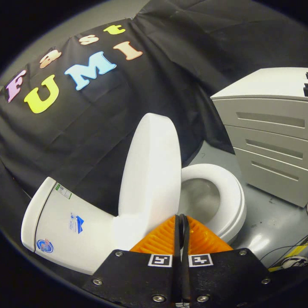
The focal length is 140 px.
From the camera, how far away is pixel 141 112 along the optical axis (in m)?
0.947

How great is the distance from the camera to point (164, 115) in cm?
100.3

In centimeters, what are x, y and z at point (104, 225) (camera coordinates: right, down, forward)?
(-16.9, 25.1, 37.1)

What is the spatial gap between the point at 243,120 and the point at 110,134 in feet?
2.632

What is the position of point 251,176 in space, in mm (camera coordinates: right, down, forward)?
(416, 109, 493)

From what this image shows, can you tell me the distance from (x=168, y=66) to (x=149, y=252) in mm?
1167

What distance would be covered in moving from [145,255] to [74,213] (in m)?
0.357

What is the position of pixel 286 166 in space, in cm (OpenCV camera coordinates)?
(38.9, 3.8, 27.6)

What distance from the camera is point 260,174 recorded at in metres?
0.425

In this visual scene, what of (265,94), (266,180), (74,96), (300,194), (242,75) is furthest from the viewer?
(74,96)

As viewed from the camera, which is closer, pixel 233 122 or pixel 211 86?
pixel 233 122

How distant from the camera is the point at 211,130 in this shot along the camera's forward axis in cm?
102.3

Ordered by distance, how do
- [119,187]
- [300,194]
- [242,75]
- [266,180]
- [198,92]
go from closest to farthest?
[300,194] → [266,180] → [242,75] → [198,92] → [119,187]

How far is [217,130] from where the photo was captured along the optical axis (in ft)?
3.226

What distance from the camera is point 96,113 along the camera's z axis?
0.858 metres

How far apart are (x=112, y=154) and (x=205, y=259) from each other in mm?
952

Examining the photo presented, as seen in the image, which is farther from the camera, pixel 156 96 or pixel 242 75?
pixel 156 96

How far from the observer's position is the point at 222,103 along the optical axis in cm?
35.2

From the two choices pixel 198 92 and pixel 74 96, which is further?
pixel 198 92

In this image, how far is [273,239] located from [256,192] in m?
0.290

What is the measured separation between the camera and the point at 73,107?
80.0 centimetres

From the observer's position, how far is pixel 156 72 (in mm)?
911

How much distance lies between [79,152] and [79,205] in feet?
2.002
